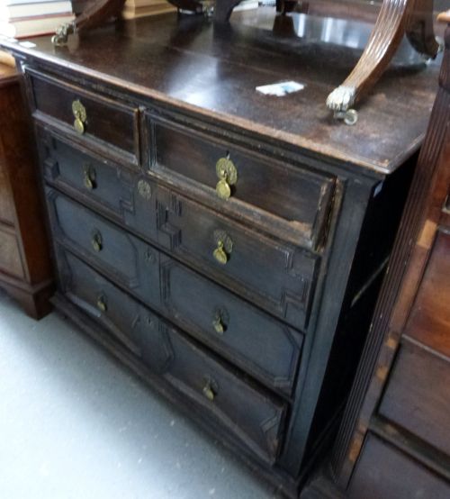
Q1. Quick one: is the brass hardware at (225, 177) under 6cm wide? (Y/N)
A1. Y.

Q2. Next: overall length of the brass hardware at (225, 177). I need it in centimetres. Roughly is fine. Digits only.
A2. 8

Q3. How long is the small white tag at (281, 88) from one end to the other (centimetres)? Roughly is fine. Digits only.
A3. 10

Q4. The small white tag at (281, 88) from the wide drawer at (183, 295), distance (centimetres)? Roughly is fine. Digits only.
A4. 54

